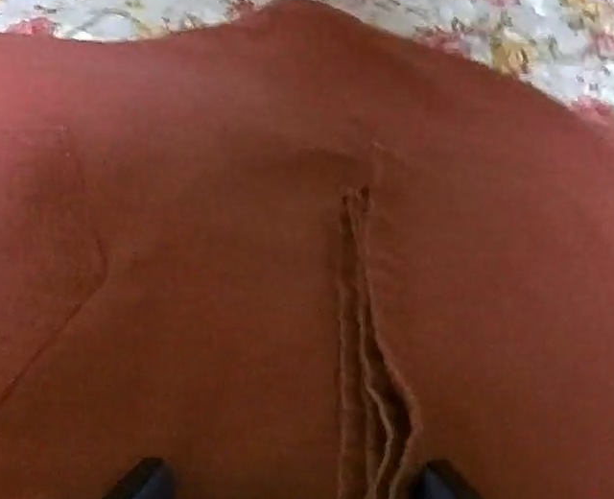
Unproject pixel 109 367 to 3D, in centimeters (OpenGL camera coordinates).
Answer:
(-5.0, -2.9, -17.4)

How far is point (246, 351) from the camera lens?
18.2cm

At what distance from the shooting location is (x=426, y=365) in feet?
0.591

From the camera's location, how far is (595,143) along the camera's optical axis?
0.824 feet

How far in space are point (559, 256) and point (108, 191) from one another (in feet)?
0.451

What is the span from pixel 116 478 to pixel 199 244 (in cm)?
7.0

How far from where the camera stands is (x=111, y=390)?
0.170 m

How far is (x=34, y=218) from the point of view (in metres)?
0.195

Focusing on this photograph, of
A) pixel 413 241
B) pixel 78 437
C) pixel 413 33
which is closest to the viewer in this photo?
pixel 78 437

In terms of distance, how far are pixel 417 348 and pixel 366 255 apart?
0.103ft

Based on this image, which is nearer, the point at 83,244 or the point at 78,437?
the point at 78,437

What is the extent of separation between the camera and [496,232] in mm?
213

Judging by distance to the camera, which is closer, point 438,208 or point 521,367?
point 521,367

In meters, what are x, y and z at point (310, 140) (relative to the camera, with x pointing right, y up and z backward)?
(0.001, 0.034, -0.223)

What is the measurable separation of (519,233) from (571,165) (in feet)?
0.144

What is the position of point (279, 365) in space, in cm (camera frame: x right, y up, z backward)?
(-0.7, -3.0, -18.1)

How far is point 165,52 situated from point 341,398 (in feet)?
0.471

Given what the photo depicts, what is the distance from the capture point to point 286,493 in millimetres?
160

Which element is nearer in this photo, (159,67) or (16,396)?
(16,396)

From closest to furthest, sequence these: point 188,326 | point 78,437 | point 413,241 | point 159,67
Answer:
point 78,437 → point 188,326 → point 413,241 → point 159,67

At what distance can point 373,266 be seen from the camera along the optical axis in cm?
19.7

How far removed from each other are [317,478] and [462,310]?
6.3 cm

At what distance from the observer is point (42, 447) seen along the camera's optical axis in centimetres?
15.9
